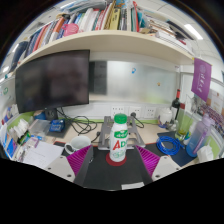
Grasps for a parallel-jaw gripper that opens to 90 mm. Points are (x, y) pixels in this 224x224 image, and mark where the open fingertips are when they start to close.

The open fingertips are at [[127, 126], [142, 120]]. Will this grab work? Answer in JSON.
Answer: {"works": false, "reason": "finger_hits_object"}

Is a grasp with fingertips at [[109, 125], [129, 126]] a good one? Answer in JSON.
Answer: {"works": true}

